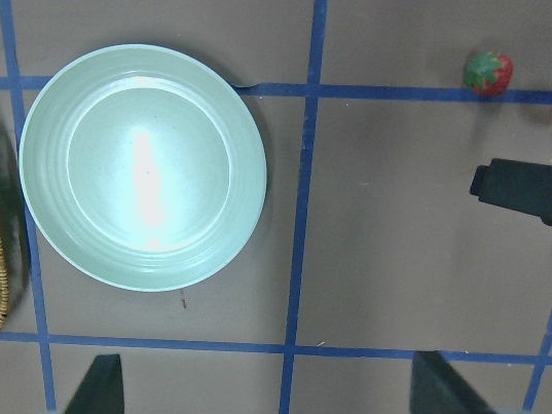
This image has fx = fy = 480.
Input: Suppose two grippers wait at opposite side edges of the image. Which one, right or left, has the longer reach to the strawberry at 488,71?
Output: left
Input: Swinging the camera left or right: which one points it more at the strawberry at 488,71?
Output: right
